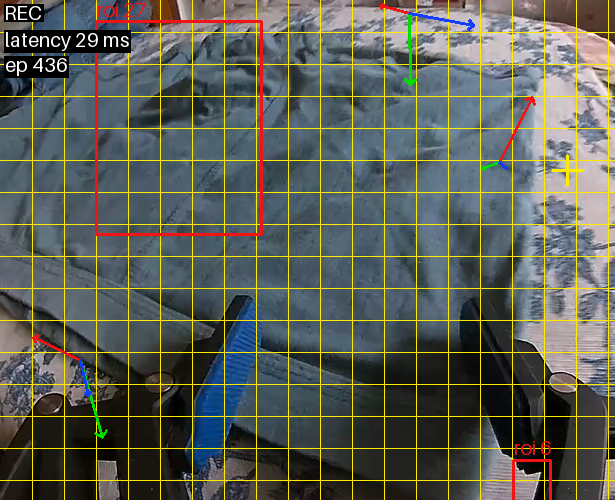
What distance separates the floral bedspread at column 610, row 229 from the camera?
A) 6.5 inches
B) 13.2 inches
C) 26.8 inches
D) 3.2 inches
A
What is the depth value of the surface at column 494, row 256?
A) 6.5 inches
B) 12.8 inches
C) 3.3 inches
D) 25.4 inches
A
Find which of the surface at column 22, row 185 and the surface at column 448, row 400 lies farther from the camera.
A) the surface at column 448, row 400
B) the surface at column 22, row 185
B
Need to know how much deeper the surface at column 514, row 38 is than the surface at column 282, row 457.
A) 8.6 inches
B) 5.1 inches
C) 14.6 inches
A
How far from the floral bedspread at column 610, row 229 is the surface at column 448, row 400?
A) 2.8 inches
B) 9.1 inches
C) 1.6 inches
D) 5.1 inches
D
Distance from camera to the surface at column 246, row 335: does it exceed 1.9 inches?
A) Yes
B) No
A
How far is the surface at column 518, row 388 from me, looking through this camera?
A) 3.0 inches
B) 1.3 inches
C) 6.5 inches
A
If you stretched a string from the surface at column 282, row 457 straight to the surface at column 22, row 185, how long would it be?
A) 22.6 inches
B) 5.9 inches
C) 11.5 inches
C
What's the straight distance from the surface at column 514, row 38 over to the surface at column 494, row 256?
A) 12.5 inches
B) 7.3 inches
A
